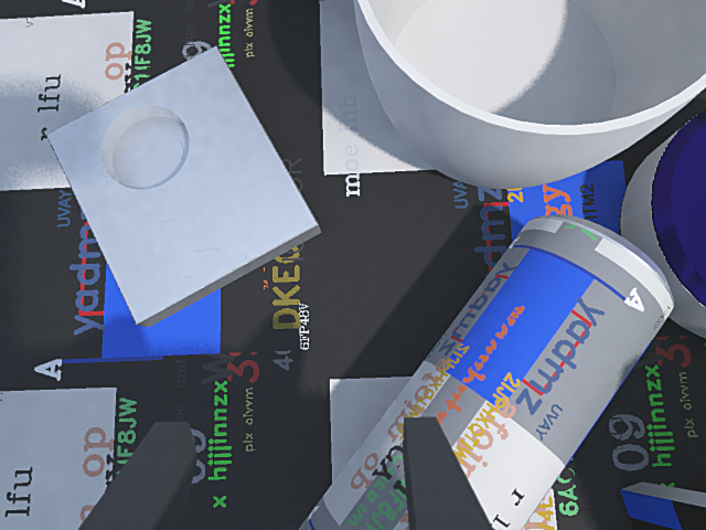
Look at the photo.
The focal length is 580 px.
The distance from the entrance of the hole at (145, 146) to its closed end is 0.010 meters.
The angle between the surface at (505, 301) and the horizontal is 44°.
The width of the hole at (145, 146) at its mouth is 0.035 meters.
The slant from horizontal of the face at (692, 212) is 0°.
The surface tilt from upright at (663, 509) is 11°.
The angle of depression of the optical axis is 78°.
